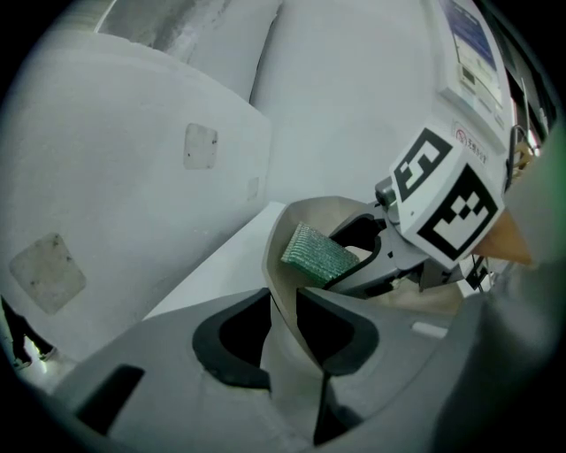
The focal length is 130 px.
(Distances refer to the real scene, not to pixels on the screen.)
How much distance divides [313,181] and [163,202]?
346 millimetres

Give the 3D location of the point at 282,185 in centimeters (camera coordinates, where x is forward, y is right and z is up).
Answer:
(39.0, -0.1, 11.5)

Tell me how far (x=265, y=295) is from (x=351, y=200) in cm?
24.2

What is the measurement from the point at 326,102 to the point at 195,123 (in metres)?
0.34

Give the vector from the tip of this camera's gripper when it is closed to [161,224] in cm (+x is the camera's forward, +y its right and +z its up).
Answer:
(1.5, -15.0, 5.3)

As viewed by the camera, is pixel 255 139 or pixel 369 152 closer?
pixel 255 139

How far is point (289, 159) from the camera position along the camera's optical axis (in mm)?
359

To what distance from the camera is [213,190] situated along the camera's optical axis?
19.8 cm

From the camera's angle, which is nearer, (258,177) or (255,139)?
(255,139)

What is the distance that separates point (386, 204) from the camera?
0.11 metres

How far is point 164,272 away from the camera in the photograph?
0.450ft

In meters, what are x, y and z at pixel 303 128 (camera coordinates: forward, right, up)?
(0.320, 0.058, 0.262)

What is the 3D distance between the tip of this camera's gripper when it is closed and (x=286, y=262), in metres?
0.03

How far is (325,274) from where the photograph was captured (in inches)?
5.46

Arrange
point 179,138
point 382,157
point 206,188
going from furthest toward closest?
1. point 382,157
2. point 206,188
3. point 179,138

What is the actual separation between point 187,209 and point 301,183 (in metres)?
0.30

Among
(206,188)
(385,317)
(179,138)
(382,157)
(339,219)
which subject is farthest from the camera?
(382,157)

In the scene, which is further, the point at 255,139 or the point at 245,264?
the point at 255,139

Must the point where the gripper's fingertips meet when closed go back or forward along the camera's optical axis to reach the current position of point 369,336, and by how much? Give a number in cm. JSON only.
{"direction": "back", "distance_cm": 7.3}

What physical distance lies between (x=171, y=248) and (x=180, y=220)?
3.9 centimetres

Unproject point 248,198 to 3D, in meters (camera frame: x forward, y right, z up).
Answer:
(0.315, -0.082, 0.061)

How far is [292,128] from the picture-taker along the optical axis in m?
0.33

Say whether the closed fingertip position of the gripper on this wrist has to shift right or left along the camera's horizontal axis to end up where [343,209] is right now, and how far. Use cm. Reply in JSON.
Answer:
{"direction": "right", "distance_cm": 11.4}

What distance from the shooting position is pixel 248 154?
261 mm

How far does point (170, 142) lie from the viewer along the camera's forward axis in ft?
0.35

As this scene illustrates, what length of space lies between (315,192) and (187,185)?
31.8cm

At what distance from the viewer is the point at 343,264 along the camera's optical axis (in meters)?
0.16
